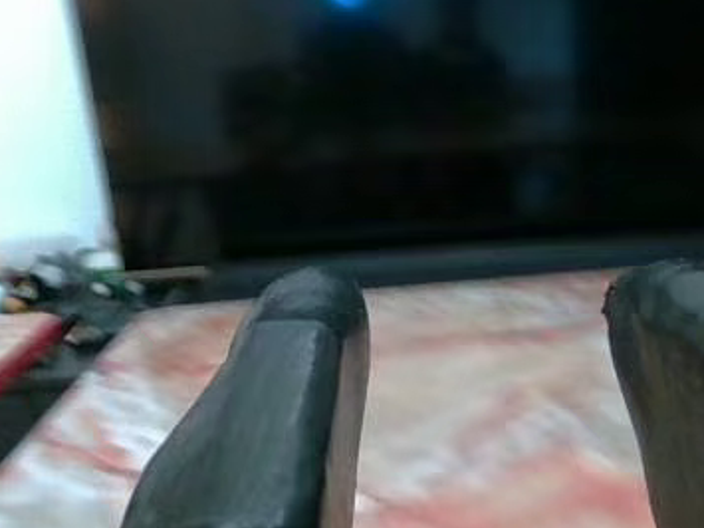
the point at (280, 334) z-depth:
7.4 cm.
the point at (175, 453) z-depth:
6.4 cm.
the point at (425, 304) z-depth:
76.8 cm.
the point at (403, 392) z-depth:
56.7 cm.
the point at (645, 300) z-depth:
8.6 cm.
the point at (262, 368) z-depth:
6.9 cm.
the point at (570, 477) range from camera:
43.5 cm.
